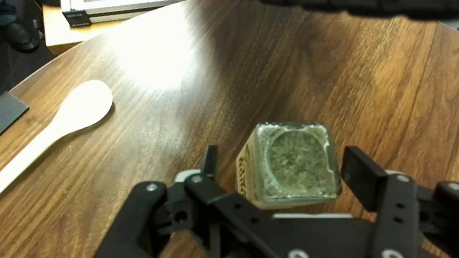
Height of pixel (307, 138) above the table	0.103 m
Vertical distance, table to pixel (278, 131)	0.104 m
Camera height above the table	0.230 m
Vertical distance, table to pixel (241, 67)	0.000 m
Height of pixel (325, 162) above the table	0.103 m
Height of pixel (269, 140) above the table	0.104 m
